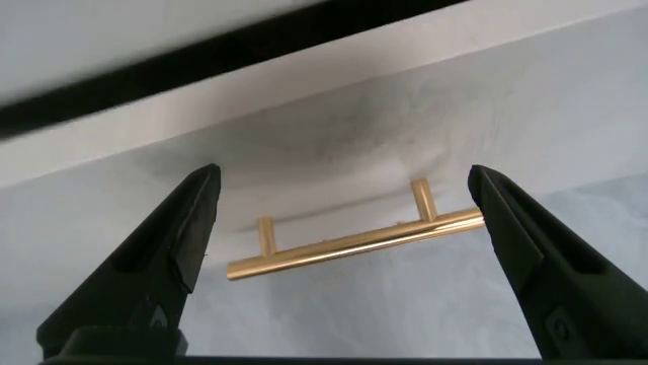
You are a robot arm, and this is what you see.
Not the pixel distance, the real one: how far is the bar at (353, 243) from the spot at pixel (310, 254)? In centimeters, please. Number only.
3
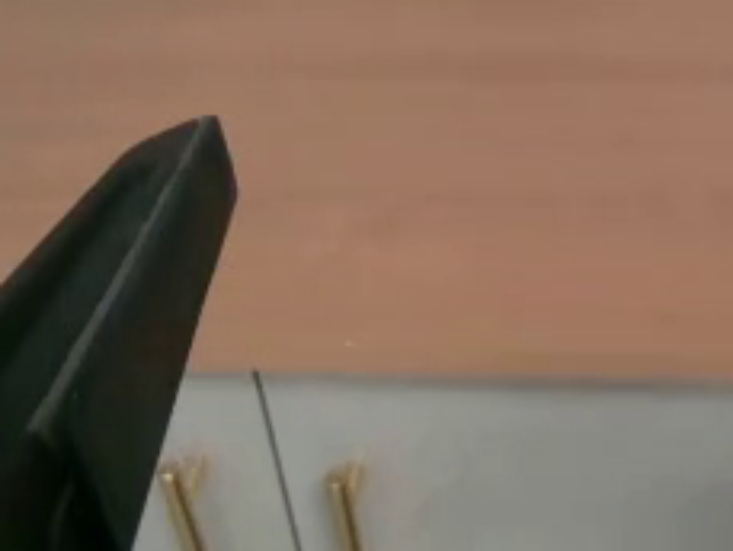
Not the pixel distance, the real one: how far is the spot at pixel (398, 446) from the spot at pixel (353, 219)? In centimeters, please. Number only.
12
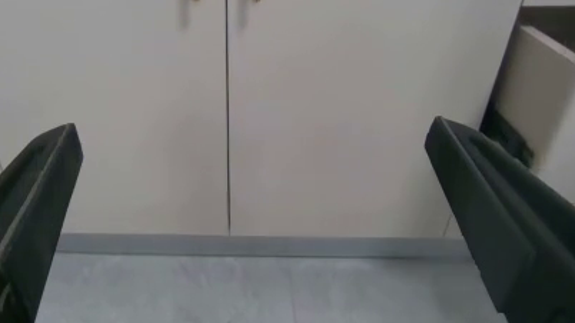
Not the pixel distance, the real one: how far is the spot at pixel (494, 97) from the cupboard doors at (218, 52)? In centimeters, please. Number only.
44
